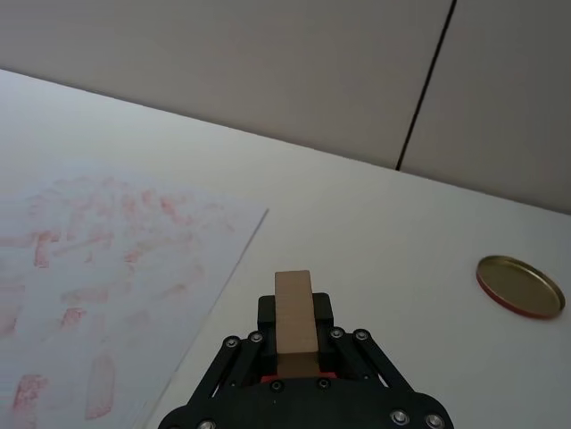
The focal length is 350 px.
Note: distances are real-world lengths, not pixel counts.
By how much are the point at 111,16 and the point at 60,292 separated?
37.3 centimetres

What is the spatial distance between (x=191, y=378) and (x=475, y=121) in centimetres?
37.1

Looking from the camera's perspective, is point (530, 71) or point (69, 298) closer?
point (69, 298)

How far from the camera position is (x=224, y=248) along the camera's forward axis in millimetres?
284

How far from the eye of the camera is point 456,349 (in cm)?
23.4

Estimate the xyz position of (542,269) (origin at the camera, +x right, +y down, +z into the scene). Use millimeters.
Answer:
(231, 49, 312)

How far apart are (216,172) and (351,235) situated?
6.24 inches

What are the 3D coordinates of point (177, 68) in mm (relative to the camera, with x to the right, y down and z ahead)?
(-137, -188, 449)

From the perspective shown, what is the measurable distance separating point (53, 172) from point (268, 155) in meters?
0.222

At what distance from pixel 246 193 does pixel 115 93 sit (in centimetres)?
29.0

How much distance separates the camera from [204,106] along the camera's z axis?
46.7 centimetres

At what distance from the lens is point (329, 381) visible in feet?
0.365

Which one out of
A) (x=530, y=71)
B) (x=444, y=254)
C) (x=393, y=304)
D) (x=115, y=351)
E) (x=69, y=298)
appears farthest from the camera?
(x=530, y=71)

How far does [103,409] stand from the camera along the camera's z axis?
0.178 metres

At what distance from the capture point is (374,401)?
10.3 cm

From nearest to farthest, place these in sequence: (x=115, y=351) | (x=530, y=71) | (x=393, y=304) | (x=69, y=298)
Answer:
1. (x=115, y=351)
2. (x=69, y=298)
3. (x=393, y=304)
4. (x=530, y=71)

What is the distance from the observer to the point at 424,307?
0.261 metres

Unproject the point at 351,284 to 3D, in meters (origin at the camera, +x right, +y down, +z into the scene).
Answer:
(0.052, 0.054, 0.270)

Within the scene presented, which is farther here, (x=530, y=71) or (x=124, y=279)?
(x=530, y=71)

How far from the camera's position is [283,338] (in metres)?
0.148

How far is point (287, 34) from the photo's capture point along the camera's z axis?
0.389 metres

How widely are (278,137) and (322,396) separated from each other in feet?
1.271

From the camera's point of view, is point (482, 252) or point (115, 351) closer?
point (115, 351)
